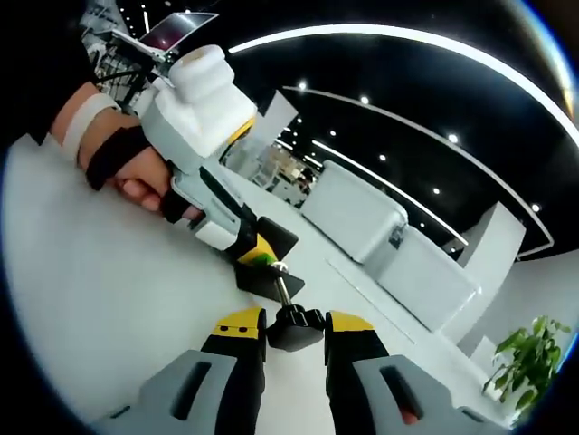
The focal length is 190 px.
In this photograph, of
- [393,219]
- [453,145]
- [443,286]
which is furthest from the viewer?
[453,145]

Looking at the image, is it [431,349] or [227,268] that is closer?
[227,268]

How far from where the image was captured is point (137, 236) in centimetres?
10.7

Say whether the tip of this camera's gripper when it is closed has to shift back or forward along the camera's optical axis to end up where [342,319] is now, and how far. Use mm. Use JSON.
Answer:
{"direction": "back", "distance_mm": 37}

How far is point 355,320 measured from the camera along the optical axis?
0.289ft

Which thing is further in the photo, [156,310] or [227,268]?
[227,268]

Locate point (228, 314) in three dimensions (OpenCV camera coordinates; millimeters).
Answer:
(-49, 68, 117)

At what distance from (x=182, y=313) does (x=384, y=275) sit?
2.286 ft

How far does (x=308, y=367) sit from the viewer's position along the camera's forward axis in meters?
0.111

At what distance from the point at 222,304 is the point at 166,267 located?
1.92 inches

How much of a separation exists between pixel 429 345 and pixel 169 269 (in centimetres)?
57.9

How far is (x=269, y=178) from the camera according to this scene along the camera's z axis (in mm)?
3201

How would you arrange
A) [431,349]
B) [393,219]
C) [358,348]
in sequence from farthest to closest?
1. [393,219]
2. [431,349]
3. [358,348]

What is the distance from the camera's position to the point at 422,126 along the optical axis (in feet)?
7.505

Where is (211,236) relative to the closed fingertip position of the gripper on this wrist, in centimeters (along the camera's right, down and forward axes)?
(-7.8, -4.1, 0.8)

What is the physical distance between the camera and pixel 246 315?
0.091 metres

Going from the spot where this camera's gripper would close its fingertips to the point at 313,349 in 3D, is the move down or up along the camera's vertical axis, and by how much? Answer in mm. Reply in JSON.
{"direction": "down", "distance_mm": 58}

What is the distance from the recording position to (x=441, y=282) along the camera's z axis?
1.638 feet

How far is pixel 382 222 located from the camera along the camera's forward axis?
666mm

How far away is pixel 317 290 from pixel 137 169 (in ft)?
0.850

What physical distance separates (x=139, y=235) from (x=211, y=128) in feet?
0.319

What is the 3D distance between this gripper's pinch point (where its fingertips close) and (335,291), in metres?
0.196

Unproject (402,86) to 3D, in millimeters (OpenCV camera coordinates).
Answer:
(1541, -1941, 2009)

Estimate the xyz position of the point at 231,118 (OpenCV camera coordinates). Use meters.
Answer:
(-0.044, -0.066, 0.108)

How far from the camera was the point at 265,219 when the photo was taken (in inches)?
7.33

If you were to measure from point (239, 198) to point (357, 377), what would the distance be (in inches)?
7.03

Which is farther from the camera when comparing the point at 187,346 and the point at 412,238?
the point at 412,238
